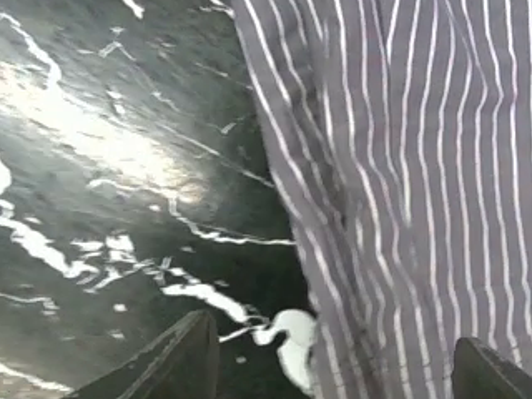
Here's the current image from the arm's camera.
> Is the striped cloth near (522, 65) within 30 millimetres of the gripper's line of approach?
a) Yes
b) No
b
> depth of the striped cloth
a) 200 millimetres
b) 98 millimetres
a
